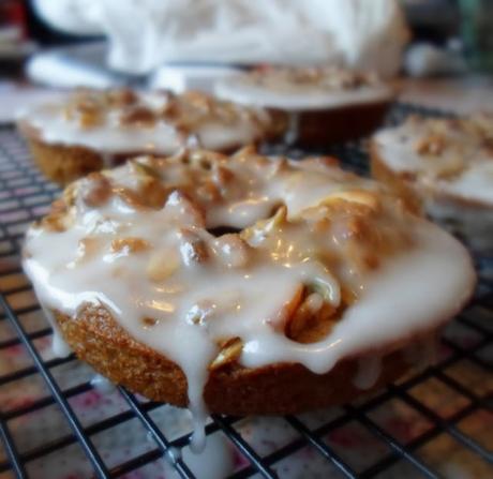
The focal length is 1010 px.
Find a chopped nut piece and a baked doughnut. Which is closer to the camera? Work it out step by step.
Chopped nut piece: at (355, 197), depth: about 20.8 cm
Baked doughnut: at (244, 281), depth: about 18.2 cm
Comparison: 18.2 < 20.8
Answer: baked doughnut
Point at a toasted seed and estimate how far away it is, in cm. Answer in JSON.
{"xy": [129, 244], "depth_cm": 18.9}
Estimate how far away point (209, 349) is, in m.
0.176
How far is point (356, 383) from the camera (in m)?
0.185
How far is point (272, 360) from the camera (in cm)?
17.5
